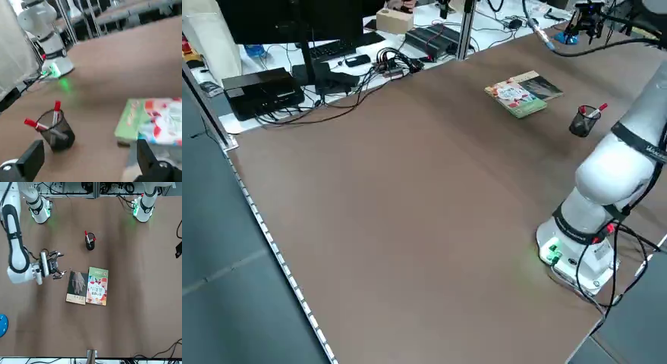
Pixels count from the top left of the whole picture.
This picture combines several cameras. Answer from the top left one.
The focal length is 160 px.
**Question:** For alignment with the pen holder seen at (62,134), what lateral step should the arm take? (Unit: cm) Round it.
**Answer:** left 10cm

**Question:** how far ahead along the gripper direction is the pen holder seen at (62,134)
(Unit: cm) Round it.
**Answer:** ~28cm

